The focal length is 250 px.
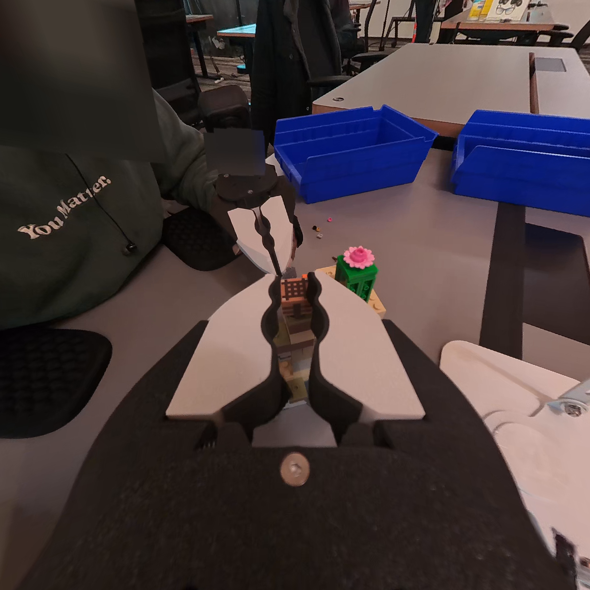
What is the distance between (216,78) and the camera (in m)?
4.074

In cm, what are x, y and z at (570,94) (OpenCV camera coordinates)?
(83.3, -60.7, 74.8)

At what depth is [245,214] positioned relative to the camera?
27.0 centimetres

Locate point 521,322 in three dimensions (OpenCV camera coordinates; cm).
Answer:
(31.2, 3.8, 34.0)

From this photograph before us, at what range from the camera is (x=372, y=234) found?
467 millimetres

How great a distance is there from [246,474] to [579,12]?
8.950 m

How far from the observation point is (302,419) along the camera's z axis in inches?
10.77

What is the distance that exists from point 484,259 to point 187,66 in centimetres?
215.1

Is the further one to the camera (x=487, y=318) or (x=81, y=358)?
(x=487, y=318)

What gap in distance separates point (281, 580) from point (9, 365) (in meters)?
0.437

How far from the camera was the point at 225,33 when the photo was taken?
2866mm

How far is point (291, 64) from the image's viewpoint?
113.5 centimetres

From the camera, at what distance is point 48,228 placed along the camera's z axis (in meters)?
0.312

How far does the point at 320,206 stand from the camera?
0.531 meters

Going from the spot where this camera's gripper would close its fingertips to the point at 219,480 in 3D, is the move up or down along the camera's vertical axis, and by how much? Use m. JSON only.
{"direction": "down", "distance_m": 0.044}

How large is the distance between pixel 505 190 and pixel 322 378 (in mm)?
635

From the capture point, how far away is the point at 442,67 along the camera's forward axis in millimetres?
1019

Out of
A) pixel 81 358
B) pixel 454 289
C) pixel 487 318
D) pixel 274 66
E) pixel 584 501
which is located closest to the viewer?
pixel 584 501

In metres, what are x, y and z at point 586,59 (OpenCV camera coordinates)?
(4.992, -4.039, 4.240)

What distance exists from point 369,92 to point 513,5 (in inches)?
92.79

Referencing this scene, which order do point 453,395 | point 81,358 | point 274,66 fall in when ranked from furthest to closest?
point 274,66
point 81,358
point 453,395

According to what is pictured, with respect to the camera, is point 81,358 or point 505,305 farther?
point 505,305

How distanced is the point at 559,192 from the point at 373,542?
681 mm

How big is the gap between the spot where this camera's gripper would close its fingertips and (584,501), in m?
0.331

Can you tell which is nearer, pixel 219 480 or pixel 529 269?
pixel 219 480

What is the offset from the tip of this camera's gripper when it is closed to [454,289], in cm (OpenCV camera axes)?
(24.4, 0.0, 23.6)

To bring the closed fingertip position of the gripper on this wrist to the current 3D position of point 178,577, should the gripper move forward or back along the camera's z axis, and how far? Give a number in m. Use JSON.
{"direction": "back", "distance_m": 0.107}
